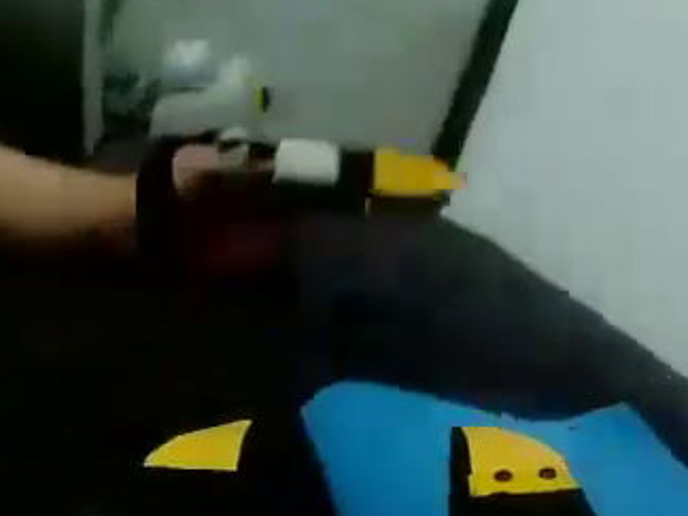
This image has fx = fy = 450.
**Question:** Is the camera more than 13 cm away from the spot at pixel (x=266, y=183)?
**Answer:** Yes

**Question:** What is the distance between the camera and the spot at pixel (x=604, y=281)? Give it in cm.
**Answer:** Approximately 61.1 cm.

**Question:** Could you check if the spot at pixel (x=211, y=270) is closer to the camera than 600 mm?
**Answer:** Yes

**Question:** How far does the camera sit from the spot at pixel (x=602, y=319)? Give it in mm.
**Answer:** Its depth is about 571 mm.

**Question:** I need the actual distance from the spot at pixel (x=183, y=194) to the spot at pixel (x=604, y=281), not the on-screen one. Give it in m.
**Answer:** Best guess: 0.620 m.

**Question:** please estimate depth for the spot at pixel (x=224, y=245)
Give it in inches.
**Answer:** Its depth is about 10.3 in.

